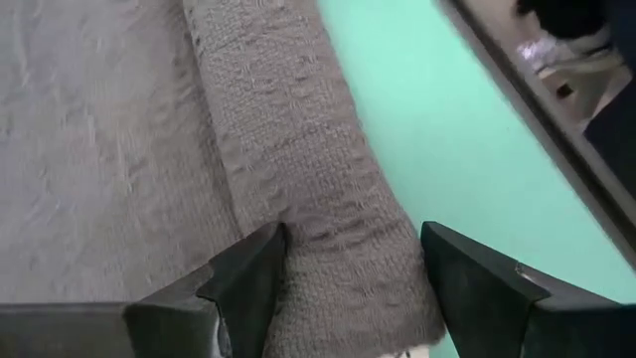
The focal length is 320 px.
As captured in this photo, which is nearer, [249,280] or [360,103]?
[249,280]

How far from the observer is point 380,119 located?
0.123m

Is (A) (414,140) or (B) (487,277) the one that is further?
(A) (414,140)

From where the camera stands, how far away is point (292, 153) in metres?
0.107

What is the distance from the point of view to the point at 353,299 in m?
0.095

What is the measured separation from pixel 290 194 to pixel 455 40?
92mm

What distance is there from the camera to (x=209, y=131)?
0.124 m

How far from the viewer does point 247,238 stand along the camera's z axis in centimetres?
9.1

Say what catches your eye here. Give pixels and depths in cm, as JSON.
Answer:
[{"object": "low roll", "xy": [309, 169], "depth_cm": 10.5}]

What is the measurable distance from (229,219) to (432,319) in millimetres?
75

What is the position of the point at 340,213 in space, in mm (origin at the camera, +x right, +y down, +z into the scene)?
(6, 10, 102)

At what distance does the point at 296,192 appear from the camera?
0.346ft

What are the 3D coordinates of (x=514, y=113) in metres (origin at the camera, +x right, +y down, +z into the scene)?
(0.075, -0.027, 0.124)

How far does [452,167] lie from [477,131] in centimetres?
1.8

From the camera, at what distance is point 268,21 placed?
119 mm

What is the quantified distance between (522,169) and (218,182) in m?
0.115

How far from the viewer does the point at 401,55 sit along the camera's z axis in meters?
0.127
